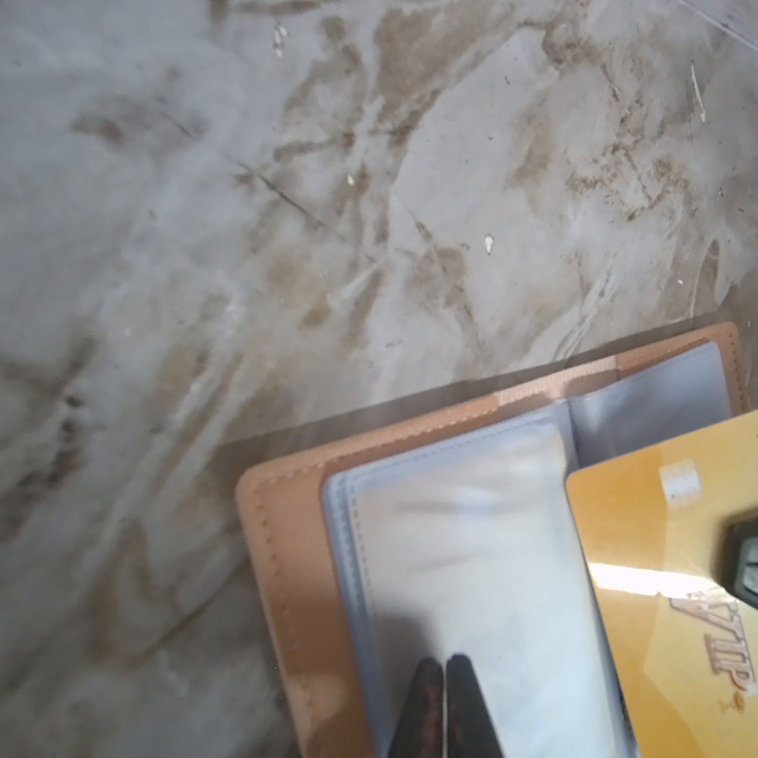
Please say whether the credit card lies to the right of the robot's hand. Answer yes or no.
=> yes
